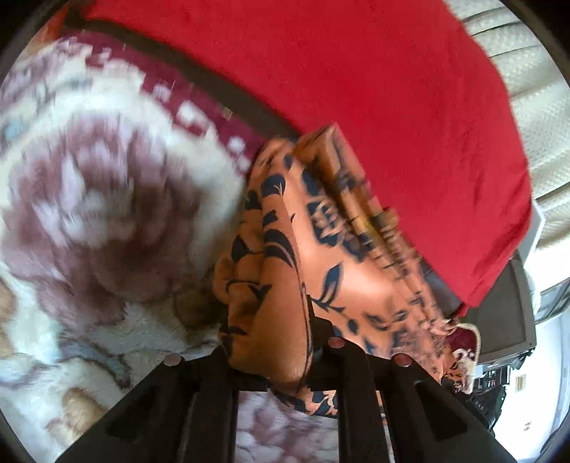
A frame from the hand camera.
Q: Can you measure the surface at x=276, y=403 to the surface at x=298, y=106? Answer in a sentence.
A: The Euclidean distance from the surface at x=276, y=403 to the surface at x=298, y=106 measures 29.9 cm.
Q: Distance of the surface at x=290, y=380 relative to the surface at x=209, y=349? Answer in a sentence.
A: The estimated distance from the surface at x=290, y=380 to the surface at x=209, y=349 is 7.1 cm.
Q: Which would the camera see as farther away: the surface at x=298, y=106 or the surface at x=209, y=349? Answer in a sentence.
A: Between the surface at x=209, y=349 and the surface at x=298, y=106, the one that lies farther from the camera is the surface at x=298, y=106.
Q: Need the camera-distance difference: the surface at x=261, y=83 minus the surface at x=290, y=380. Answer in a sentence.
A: Relative to the camera, the surface at x=261, y=83 is deeper than the surface at x=290, y=380 by 14.2 cm.
